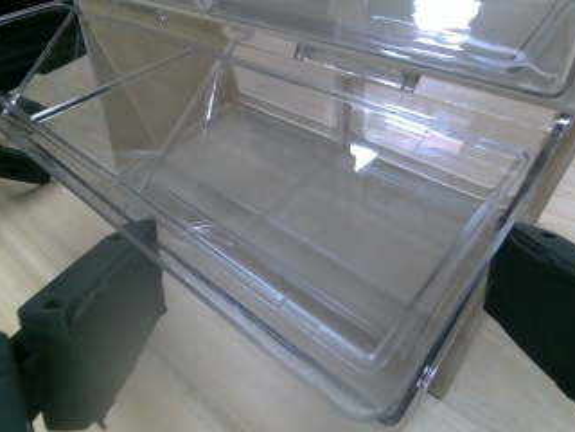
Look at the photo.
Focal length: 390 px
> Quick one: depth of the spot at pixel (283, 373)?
18.8 centimeters
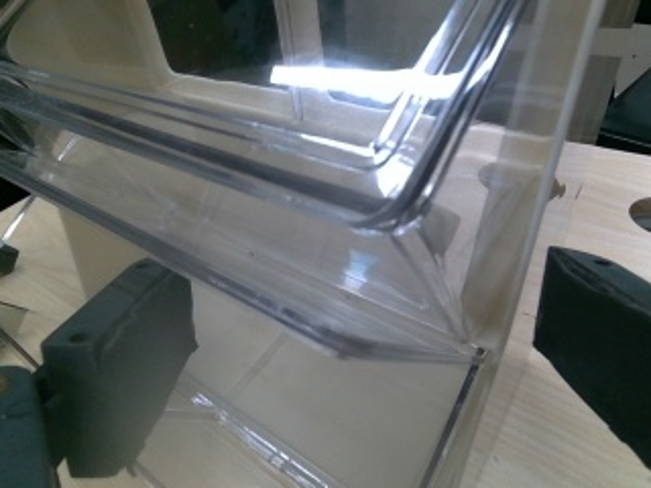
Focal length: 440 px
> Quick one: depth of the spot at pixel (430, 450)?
22.8 centimeters
